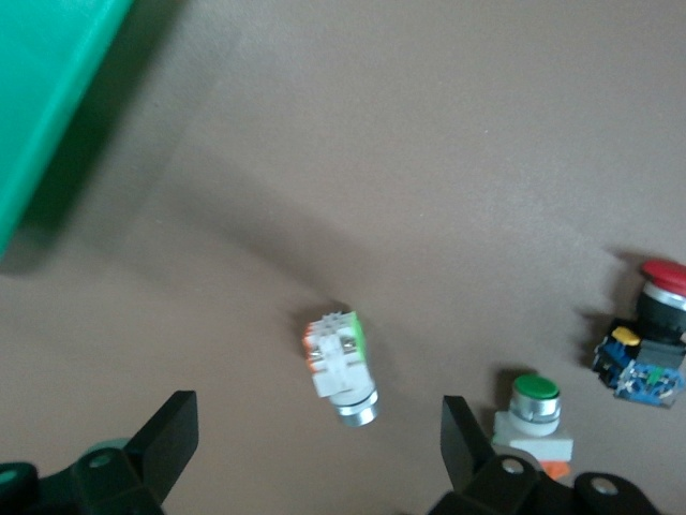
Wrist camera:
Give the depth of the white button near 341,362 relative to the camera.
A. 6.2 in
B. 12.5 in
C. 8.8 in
C.
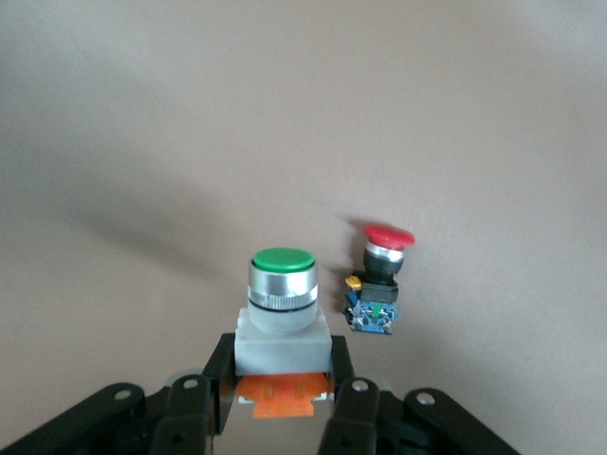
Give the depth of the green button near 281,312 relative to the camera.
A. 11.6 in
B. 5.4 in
B.
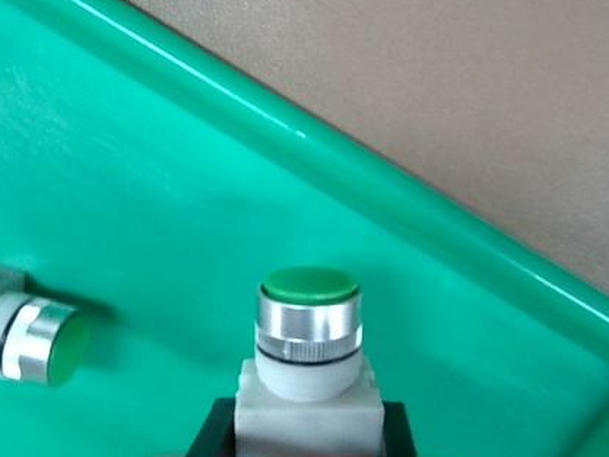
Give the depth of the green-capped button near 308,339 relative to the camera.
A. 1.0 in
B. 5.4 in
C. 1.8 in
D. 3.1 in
B.
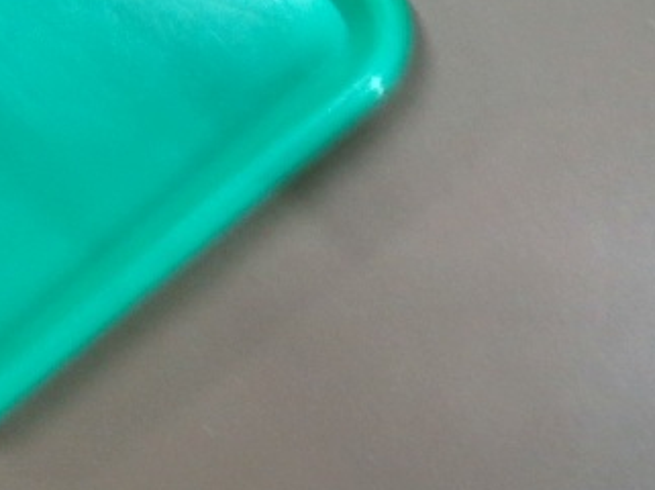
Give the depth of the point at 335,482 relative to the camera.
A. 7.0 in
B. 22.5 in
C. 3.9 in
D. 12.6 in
D.
